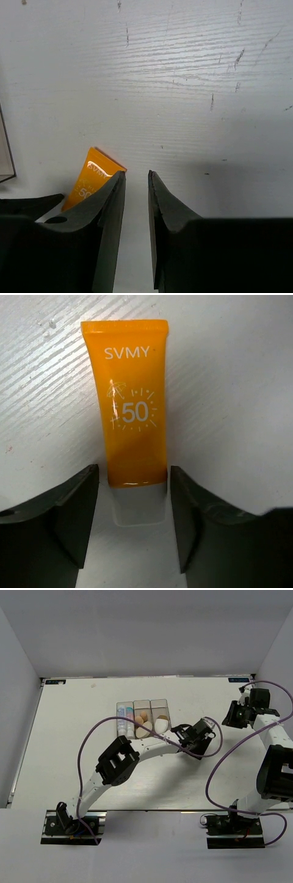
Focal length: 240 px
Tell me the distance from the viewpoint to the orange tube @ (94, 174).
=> 10.3 inches
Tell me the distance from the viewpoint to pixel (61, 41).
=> 10.0 inches
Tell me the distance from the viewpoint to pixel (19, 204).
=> 9.2 inches
